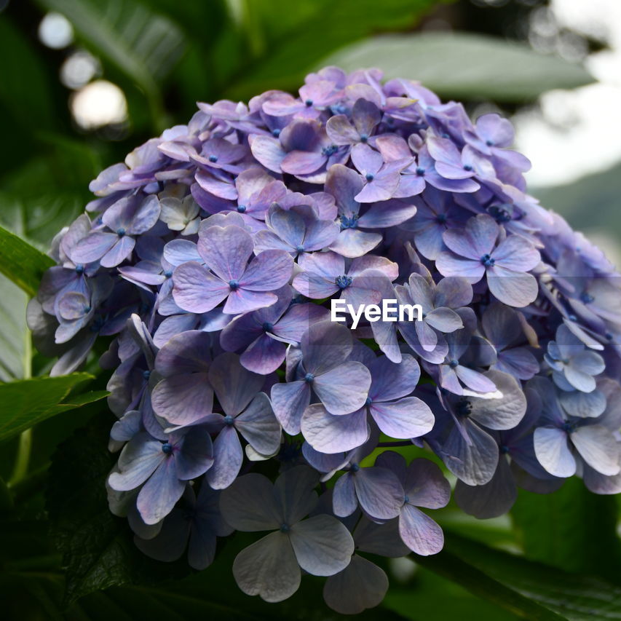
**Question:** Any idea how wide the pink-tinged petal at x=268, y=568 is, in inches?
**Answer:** Roughly 0.7 in

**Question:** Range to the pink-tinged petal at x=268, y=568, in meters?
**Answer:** Roughly 0.297 m

